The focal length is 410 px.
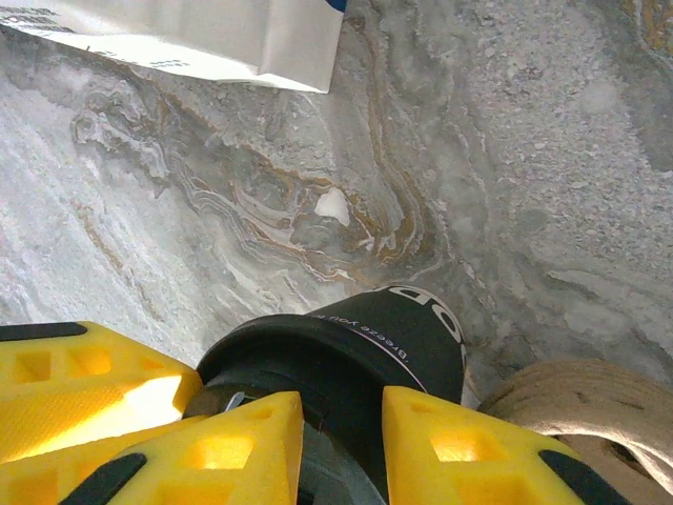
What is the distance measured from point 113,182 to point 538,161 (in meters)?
0.277

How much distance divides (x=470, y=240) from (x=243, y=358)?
0.124 meters

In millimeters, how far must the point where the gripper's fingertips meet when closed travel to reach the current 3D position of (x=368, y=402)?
8

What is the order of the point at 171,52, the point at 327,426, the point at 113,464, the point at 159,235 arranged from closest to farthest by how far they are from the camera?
the point at 113,464 < the point at 327,426 < the point at 171,52 < the point at 159,235

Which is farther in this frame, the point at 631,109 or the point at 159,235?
the point at 159,235

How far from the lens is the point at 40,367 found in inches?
4.30

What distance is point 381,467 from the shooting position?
3.63 inches

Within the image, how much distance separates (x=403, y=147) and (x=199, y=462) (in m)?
0.166

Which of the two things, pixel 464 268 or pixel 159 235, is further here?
pixel 159 235

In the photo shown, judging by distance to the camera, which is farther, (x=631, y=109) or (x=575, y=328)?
(x=575, y=328)

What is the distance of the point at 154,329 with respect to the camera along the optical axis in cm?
30.3

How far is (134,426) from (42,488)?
0.101 ft

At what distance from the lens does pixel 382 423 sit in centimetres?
9.4

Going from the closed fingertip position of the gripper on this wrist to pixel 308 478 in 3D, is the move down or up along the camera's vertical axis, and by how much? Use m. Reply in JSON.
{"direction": "down", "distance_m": 0.020}

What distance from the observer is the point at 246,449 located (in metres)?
0.072

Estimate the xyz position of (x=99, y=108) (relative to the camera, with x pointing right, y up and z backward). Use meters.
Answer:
(-0.169, 0.102, -0.289)

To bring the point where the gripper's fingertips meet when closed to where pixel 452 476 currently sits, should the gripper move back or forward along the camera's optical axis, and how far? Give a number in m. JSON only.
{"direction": "back", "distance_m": 0.035}

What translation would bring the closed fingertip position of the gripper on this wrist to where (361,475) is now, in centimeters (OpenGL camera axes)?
(0.4, -1.4, 0.2)

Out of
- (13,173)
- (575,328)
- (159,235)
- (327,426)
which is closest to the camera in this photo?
(327,426)

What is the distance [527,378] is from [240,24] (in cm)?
16.0

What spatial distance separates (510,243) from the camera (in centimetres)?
18.6

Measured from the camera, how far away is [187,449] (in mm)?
66

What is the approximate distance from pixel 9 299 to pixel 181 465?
1.422 feet

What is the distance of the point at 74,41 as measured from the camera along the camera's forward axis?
14.8 centimetres

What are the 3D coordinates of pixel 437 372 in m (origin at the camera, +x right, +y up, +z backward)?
(0.031, -0.037, -0.127)

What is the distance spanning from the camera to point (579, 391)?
12.5cm

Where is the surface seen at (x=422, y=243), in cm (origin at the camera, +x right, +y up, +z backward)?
(4.2, 0.5, -20.4)
